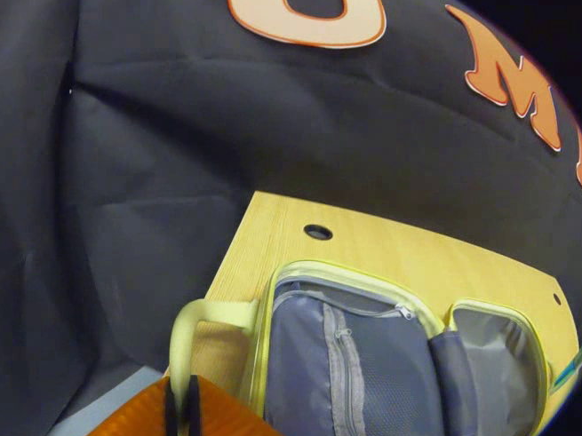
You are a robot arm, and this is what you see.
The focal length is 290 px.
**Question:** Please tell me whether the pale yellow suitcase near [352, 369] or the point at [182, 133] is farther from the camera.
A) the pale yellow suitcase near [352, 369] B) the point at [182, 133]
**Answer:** B

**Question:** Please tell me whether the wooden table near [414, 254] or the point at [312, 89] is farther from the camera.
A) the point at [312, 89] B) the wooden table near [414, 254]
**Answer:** B

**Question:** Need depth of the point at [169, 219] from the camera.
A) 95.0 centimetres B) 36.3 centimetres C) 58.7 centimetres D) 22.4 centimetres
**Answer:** C

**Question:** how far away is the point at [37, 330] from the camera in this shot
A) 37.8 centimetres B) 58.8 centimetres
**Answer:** A

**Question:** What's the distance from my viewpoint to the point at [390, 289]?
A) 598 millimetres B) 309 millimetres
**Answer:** B

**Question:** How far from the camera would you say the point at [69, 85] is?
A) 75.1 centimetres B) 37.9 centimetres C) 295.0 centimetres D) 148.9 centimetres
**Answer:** B

